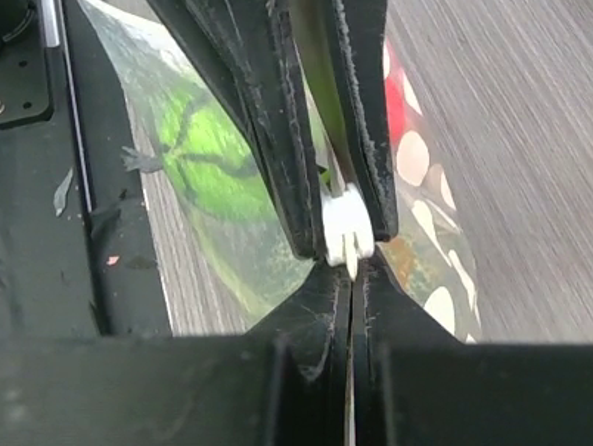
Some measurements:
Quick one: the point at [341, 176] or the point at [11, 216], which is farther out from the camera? point at [11, 216]
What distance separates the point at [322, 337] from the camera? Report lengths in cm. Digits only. 8.6
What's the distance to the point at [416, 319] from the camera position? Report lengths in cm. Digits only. 9.2
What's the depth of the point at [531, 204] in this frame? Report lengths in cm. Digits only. 39.9
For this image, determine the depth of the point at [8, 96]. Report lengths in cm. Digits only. 44.4
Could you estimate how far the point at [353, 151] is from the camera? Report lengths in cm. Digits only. 10.6
